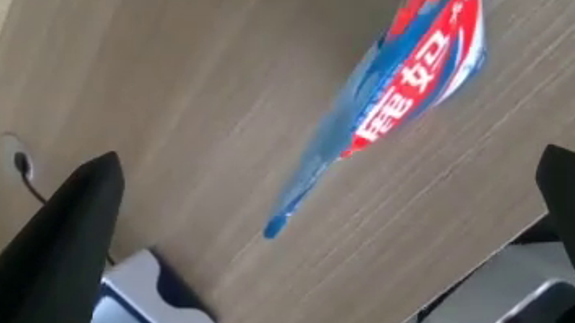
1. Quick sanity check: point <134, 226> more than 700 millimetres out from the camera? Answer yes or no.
No.
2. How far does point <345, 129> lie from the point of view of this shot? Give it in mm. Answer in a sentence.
Along the camera's viewing axis, point <345, 129> is 250 millimetres out.
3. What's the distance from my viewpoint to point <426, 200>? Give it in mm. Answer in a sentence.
The range from the camera to point <426, 200> is 386 millimetres.
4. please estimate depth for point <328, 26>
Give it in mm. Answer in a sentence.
Point <328, 26> has a depth from the camera of 394 millimetres.
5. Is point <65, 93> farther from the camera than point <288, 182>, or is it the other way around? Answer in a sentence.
Between point <65, 93> and point <288, 182>, the object deeper in the scene is point <65, 93>.
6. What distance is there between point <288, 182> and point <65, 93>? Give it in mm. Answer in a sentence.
Going straight from point <288, 182> to point <65, 93> covers 262 millimetres.
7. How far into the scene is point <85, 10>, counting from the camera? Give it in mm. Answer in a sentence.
Point <85, 10> sits 505 millimetres from the camera.
